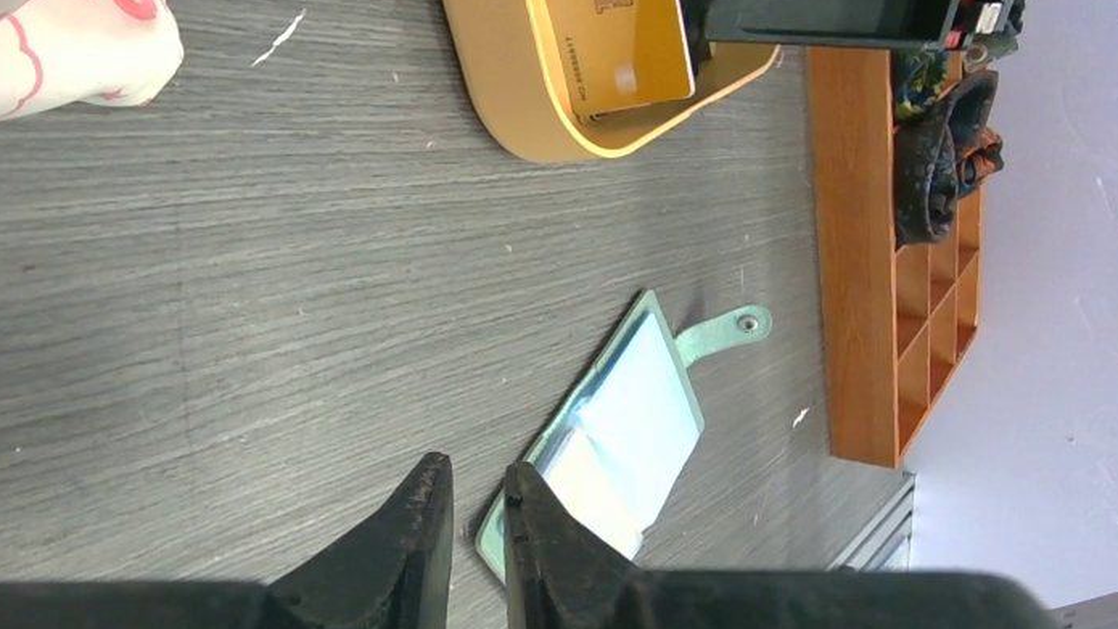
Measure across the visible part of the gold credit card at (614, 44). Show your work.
True span ≈ 4.7 cm
Edges: (562, 55), (684, 31)
Span in the image = √((684 - 562)² + (55 - 31)²) = 124 px
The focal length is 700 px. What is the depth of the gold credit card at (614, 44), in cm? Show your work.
Distance from the camera = focal length × true span / span in the image = 700 × 4.7 / 124 = 26.5 cm
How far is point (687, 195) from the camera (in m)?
0.368
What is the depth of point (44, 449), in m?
0.173
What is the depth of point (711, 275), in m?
0.396
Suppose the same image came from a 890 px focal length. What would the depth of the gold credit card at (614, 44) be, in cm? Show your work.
Distance from the camera = focal length × true span / span in the image = 890 × 4.7 / 124 = 33.7 cm
